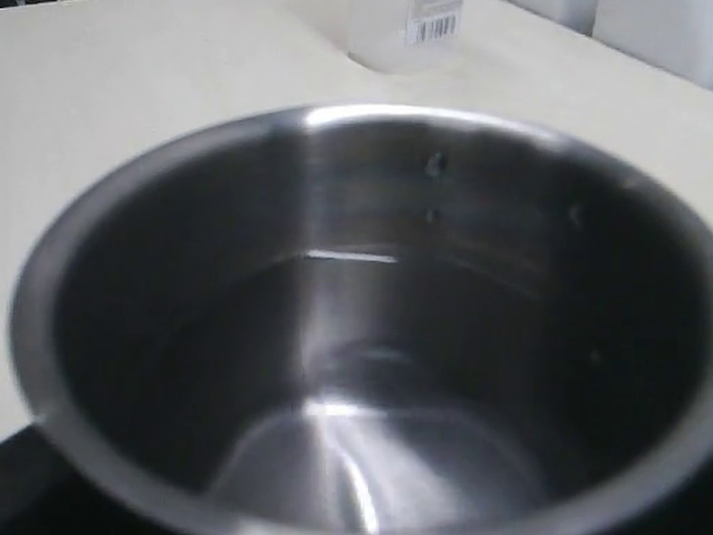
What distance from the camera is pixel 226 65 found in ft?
1.34

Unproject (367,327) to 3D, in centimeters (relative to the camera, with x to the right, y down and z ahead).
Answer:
(0.2, 1.2, 14.1)

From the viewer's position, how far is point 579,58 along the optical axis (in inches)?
16.95

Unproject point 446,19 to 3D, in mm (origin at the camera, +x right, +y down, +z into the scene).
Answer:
(53, -146, 394)

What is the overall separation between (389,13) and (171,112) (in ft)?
0.45

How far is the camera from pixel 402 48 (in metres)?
0.39

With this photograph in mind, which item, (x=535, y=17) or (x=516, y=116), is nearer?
(x=516, y=116)

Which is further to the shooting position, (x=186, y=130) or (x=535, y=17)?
(x=535, y=17)

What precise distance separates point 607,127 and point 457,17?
0.11 m

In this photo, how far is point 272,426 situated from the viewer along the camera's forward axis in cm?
13.5

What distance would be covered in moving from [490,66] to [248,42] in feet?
0.52

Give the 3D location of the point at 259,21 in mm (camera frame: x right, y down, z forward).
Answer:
(-69, -175, 474)

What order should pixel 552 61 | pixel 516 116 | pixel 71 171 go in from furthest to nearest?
1. pixel 552 61
2. pixel 516 116
3. pixel 71 171

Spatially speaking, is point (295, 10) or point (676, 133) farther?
point (295, 10)

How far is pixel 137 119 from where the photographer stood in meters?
0.35

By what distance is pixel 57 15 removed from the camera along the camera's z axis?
0.47 meters

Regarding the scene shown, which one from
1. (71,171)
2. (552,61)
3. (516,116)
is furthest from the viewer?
(552,61)

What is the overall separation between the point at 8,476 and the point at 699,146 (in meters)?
0.35

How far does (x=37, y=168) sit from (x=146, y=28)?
19.1cm

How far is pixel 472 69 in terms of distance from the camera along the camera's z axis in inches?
16.32

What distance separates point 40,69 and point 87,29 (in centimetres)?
7.1

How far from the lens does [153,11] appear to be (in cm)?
48.5

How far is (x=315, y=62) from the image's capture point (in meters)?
0.42
